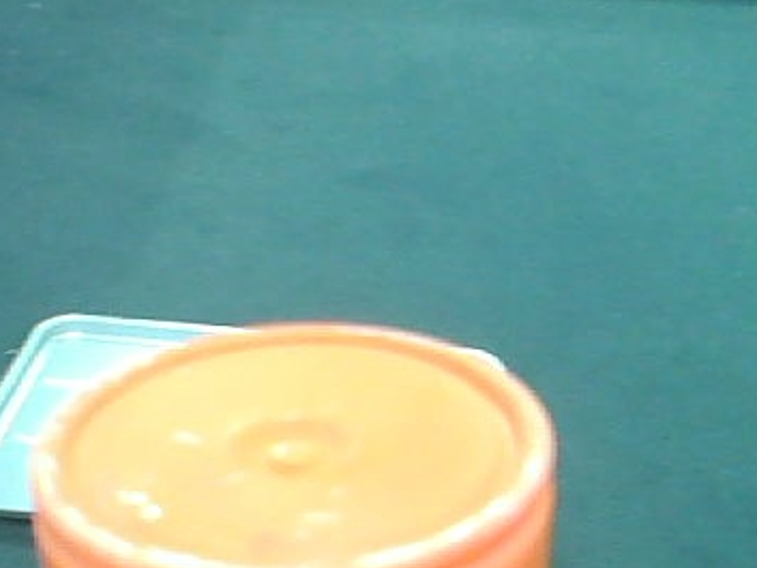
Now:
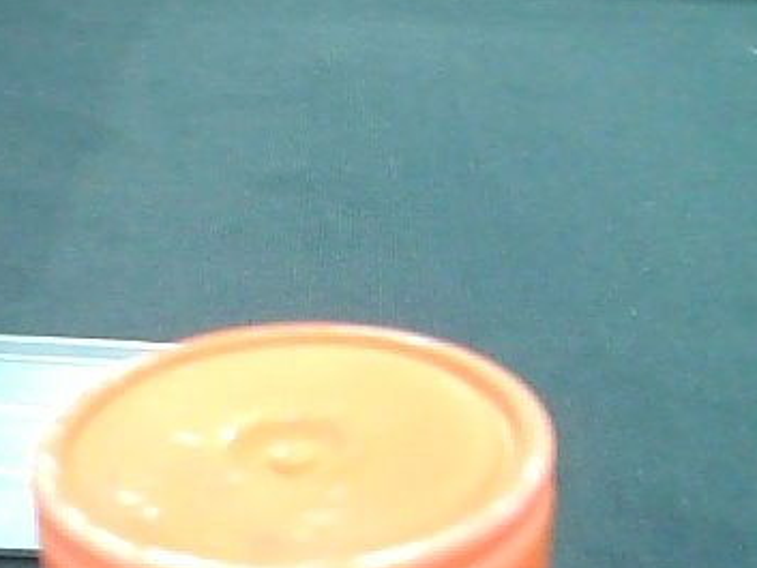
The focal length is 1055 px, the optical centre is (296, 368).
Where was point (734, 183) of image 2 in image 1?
out of view
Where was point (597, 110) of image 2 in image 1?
[690, 115]
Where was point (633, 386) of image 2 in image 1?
[727, 390]
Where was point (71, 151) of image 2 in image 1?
[167, 142]
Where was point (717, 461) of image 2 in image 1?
out of view
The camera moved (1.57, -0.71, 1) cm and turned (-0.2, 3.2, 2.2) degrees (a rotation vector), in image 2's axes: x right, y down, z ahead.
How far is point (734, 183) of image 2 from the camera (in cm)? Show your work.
Same point in image 1: out of view, so can't triangulate
Depth by eye ≈ 70.3 cm
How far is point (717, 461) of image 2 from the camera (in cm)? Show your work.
Same point in image 1: out of view, so can't triangulate
Depth by eye ≈ 47.9 cm
